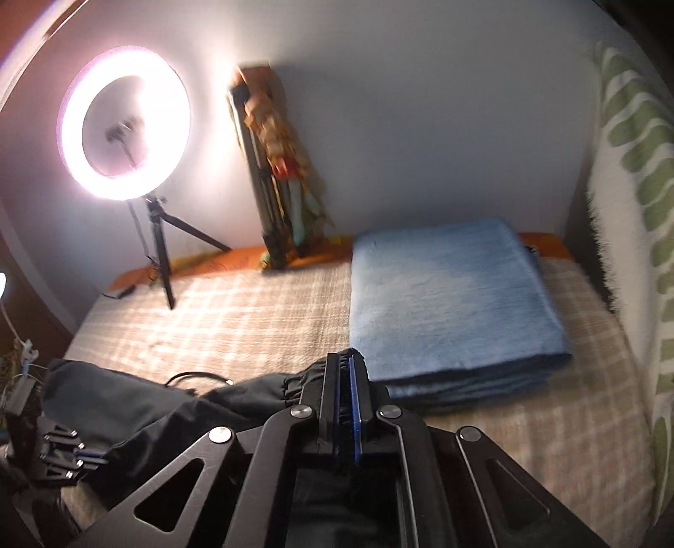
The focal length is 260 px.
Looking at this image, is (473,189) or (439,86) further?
(473,189)

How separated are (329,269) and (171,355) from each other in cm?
27.1

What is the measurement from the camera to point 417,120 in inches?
11.58

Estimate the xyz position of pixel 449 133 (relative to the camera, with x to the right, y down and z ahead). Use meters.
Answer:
(0.155, -0.221, 0.298)

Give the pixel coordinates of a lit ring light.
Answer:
(124, 128)

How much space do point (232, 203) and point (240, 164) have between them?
0.078 m

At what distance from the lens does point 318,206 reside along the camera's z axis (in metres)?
0.381

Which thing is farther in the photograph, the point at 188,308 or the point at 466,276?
the point at 188,308

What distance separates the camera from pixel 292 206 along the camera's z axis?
1.157 feet

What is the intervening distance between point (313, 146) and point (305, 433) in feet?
1.233

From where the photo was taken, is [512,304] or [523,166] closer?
[512,304]

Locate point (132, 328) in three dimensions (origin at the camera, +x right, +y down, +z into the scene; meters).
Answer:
(-0.393, 0.076, 0.371)

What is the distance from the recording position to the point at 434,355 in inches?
8.60

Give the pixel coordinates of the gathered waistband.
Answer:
(303, 379)

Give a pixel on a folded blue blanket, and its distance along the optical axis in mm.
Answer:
[450, 304], 258 mm

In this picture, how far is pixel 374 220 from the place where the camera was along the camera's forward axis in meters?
0.418

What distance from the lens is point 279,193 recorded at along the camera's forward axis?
13.25 inches

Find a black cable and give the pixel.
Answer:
(199,374)

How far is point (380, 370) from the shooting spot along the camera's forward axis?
0.220 meters

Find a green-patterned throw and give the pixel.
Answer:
(632, 168)

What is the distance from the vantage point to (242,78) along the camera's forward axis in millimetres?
234

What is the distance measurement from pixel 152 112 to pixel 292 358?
0.455 meters
